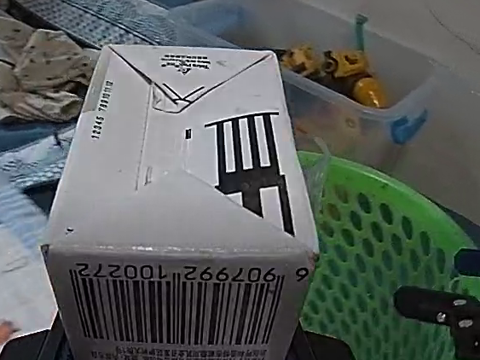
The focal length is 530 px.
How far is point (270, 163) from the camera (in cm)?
9.3
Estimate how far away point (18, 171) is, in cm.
86.7
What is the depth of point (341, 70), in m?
0.878
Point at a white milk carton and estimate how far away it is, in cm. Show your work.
Pixel: (180, 250)
Endpoints: (44, 254), (314, 265)
Size in the image = sqrt((314 - 44)**2 + (265 - 254)**2) = 270 px
True size ~ 4.3 cm
Distance from the camera = focal length * true size / size in the image = 530 * 4.3 / 270 = 8.4 cm
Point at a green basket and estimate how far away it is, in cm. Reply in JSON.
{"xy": [384, 238], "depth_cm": 45.2}
